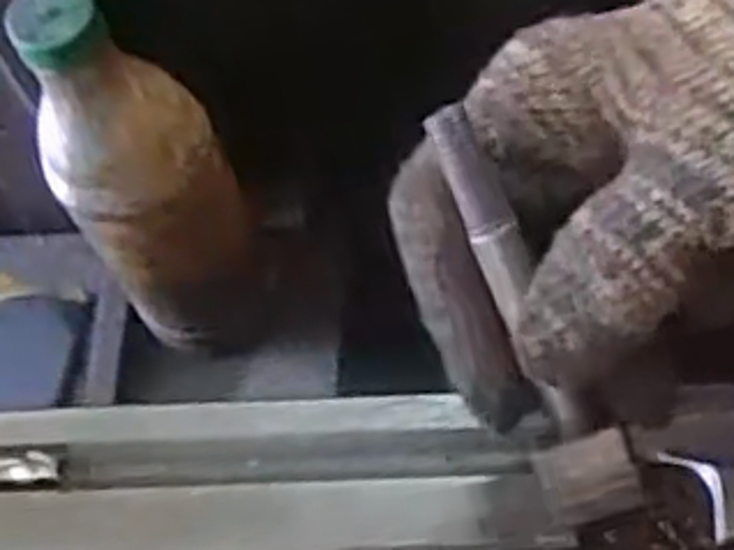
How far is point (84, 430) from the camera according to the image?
43.4 cm

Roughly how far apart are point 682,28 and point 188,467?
0.207 metres

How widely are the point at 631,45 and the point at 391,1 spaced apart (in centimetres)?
29.9

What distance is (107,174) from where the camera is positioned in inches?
20.49

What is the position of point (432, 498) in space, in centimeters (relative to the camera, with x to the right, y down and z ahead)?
(2.0, 6.8, 40.6)

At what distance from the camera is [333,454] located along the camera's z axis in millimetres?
421

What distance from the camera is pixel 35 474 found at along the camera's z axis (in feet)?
1.411

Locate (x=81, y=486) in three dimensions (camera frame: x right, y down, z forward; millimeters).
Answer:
(-88, 66, 427)

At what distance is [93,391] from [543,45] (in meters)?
0.368

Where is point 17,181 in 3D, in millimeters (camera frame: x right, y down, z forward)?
(-161, -43, 649)

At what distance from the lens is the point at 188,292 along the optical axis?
1.982 ft

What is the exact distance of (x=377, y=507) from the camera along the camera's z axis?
407mm

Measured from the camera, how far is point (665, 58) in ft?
1.045

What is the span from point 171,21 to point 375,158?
0.414 ft

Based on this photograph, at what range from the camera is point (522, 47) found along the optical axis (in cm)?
33.7

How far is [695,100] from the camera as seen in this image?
1.009 ft
